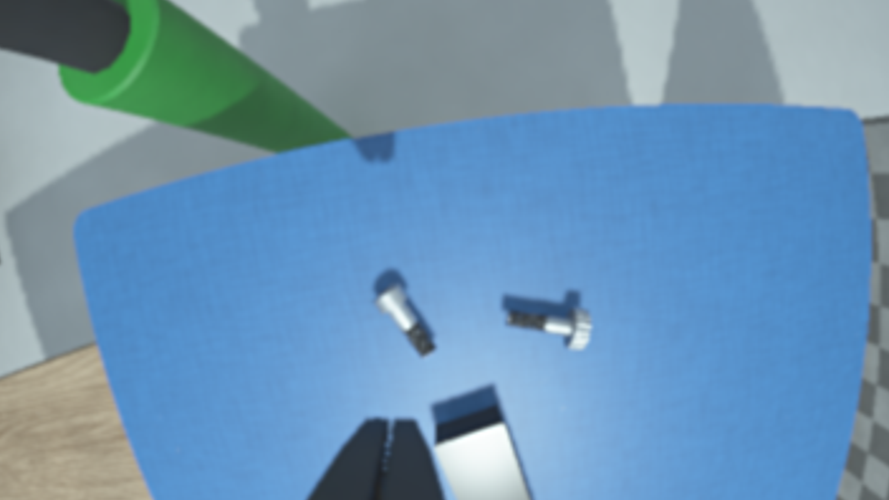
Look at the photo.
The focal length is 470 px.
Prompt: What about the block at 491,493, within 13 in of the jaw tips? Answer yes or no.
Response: Yes.

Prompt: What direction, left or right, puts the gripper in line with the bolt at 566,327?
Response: right

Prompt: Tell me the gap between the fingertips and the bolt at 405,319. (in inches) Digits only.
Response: 5.2

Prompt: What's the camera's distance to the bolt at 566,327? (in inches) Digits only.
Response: 10.1

